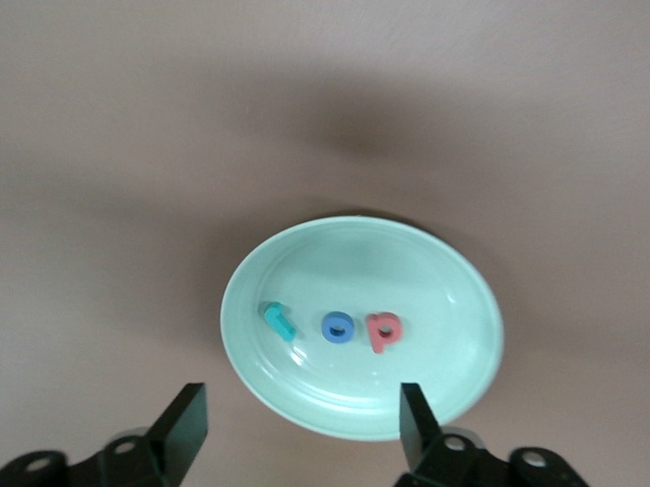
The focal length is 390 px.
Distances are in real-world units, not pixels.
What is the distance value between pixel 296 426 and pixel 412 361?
13.9 centimetres

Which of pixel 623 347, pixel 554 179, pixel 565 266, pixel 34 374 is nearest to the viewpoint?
pixel 554 179

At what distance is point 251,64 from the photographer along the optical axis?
0.756 feet

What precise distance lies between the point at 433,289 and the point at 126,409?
327 mm

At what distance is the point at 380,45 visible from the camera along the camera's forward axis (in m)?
0.217

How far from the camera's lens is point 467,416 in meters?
0.332

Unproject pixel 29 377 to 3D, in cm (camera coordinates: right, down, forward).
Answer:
(-29.7, 13.0, 38.9)

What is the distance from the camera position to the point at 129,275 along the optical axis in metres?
0.314

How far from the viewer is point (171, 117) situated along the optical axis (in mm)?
251

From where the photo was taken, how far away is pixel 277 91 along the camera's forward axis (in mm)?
236

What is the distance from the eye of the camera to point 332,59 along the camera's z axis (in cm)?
22.4

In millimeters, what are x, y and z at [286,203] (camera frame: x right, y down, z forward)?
(-28, -30, 267)

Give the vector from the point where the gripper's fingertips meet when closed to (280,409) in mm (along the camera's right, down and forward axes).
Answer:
(-29, 71, 158)

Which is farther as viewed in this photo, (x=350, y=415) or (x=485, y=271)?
(x=350, y=415)

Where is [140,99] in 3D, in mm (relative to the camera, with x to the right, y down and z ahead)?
(-119, -94, 249)

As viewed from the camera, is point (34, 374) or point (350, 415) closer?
point (350, 415)

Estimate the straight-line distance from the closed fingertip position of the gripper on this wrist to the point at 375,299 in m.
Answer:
0.132

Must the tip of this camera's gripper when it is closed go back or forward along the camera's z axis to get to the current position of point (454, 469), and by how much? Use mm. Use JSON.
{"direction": "back", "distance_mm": 67}

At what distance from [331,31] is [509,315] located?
0.222 m

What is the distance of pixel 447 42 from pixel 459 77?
0.020 m

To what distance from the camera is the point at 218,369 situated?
34.7 centimetres

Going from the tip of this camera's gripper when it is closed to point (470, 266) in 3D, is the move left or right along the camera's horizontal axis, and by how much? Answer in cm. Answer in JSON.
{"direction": "right", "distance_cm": 9.8}

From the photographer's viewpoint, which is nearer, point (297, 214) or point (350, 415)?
point (297, 214)

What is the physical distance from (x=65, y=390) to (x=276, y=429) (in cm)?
21.6

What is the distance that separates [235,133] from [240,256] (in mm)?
89

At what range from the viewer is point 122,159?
0.883 ft

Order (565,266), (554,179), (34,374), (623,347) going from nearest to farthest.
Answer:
(554,179), (565,266), (623,347), (34,374)
